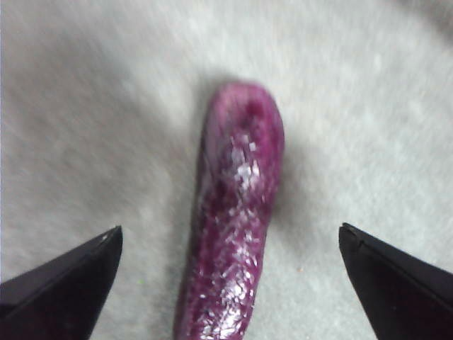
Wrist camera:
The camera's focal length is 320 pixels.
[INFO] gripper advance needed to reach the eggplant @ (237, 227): 1 centimeter
